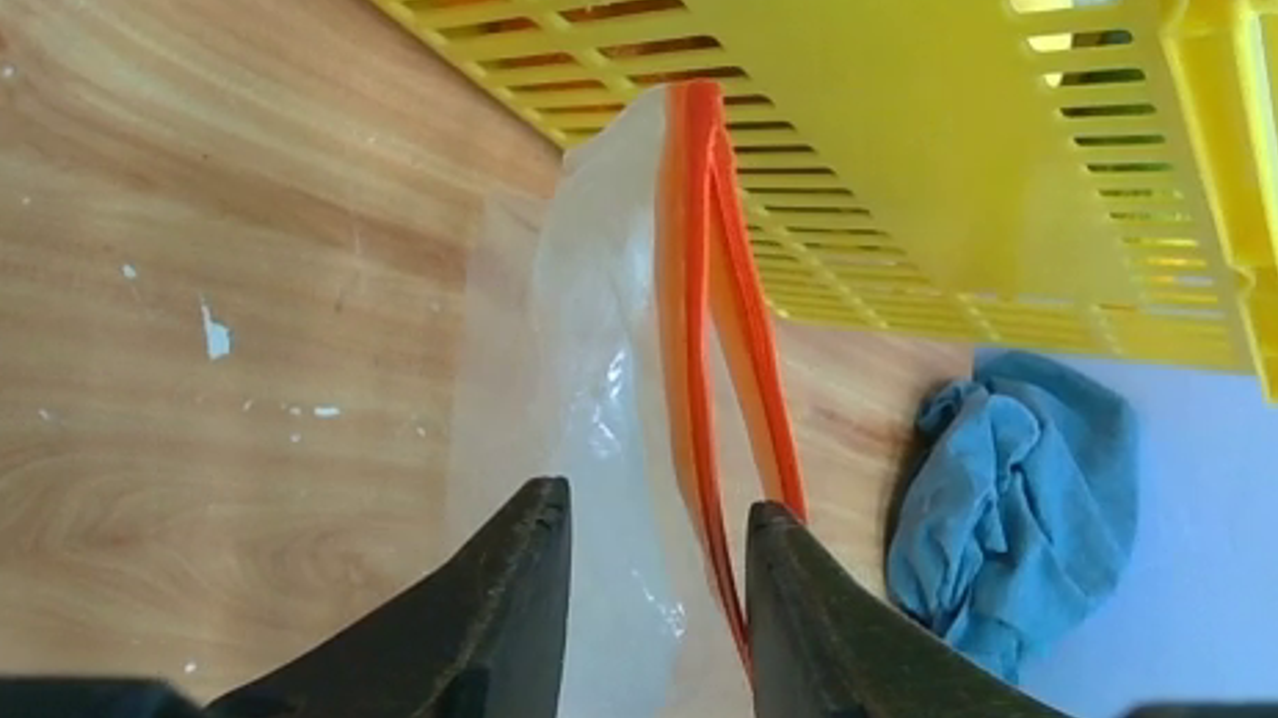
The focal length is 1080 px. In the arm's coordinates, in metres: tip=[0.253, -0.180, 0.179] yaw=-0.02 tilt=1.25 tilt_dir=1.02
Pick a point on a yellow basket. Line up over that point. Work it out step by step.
Yellow basket: pixel (1069, 147)
Where the gripper would land: (29, 486)
Gap right in the picture ≈ 0.164 m
Gap up in the picture ≈ 0.095 m
Picture right, in the arm's axes = (cos(yaw), sin(yaw)) = (cos(-0.02), sin(-0.02)) = (1.000, -0.020)
Picture up, in the arm's axes = (-sin(yaw), cos(yaw)) = (0.020, 1.000)
Move = gap right * picture right + gap up * picture up = 0.164 * (1.000, -0.020) + 0.095 * (0.020, 1.000) = (0.166, 0.092) m
New position = tip + move = (0.253, -0.180) + (0.166, 0.092) = (0.419, -0.088) m
Length of the move = sqrt(0.166^2 + 0.092^2) = 0.190 m
Lined up already (within 0.02 m)? 0.190 >= 0.02, so no
